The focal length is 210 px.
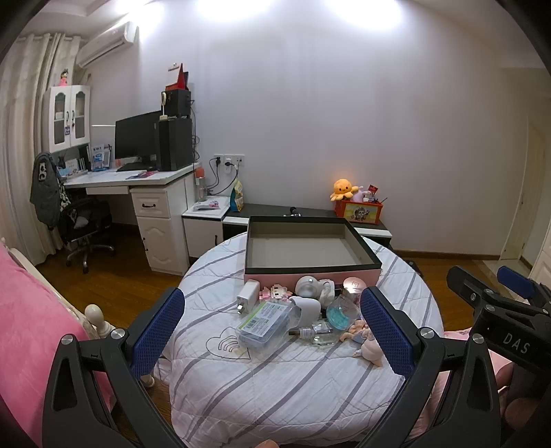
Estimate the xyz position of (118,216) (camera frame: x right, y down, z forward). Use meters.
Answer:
(-1.636, -0.109, 1.879)

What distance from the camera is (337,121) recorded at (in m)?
1.360

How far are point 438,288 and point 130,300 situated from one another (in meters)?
2.342

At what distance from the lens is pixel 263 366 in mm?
248

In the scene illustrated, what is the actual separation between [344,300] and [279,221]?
0.986 ft

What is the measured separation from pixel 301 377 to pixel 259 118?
5.054ft

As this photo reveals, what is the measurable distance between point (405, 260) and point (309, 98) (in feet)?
5.298

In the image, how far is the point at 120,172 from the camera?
135.4cm

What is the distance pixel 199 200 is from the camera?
1.559 meters

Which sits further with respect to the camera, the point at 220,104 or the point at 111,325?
the point at 220,104

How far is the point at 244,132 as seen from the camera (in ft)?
4.784

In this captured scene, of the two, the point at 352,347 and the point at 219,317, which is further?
the point at 219,317

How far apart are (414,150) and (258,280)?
5.572 ft

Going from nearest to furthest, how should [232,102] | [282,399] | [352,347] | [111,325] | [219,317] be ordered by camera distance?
[282,399], [352,347], [219,317], [111,325], [232,102]

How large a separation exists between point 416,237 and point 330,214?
955 mm

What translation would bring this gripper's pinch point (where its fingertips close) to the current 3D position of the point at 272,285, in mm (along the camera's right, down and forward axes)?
(5, 73, 253)

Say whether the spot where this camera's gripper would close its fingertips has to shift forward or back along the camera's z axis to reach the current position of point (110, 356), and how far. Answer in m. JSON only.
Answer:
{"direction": "back", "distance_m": 0.083}

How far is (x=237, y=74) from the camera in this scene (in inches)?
50.05

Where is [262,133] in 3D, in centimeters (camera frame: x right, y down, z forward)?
(-5.5, -67.8, 145.4)

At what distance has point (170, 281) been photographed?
4.471ft

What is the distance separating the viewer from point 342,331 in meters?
0.296

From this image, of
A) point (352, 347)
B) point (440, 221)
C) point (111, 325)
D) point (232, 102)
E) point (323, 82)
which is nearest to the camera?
point (352, 347)

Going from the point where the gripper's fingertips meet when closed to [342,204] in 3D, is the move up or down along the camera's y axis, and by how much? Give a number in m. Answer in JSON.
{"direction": "up", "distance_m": 0.190}

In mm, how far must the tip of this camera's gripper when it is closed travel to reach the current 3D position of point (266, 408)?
196

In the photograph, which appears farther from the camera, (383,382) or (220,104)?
(220,104)

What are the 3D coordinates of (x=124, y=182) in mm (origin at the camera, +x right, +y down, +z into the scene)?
(-953, -290, 1129)

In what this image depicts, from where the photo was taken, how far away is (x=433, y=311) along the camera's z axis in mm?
316
